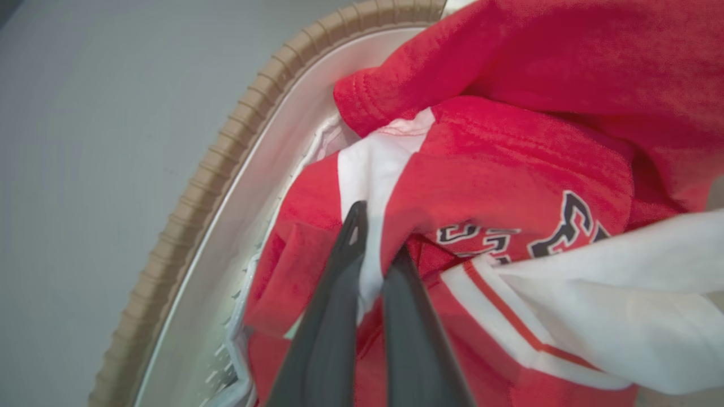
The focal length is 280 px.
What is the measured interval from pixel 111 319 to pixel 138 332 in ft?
0.588

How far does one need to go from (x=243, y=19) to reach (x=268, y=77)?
25.1cm

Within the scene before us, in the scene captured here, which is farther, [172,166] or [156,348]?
[172,166]

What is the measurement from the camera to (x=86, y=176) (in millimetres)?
228

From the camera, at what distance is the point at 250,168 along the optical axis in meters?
0.103

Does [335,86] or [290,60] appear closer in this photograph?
[290,60]

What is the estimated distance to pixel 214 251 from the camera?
0.099 metres

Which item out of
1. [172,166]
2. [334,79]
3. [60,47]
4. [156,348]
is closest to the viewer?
[156,348]

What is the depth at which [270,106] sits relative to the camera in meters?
0.104

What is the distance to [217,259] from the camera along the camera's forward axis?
4.03 inches

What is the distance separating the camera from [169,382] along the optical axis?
0.308ft

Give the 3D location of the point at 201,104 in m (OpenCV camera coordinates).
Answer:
(-0.150, -0.085, 0.253)

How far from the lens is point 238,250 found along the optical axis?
11.3cm

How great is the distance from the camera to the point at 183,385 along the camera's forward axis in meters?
0.099

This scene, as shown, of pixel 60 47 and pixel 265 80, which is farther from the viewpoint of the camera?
pixel 60 47

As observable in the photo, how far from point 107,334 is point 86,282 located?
0.045 metres

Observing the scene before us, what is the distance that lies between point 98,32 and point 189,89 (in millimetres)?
134

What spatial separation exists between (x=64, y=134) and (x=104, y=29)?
4.88 inches

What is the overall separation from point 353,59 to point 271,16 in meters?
0.230

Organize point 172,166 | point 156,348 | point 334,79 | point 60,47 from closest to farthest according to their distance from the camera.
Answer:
point 156,348 → point 334,79 → point 172,166 → point 60,47

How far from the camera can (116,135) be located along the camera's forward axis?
24.0 centimetres

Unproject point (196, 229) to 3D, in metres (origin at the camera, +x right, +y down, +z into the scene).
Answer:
(-0.054, 0.011, 0.089)

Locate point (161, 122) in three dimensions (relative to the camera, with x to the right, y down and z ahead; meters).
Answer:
(-0.183, -0.066, 0.246)
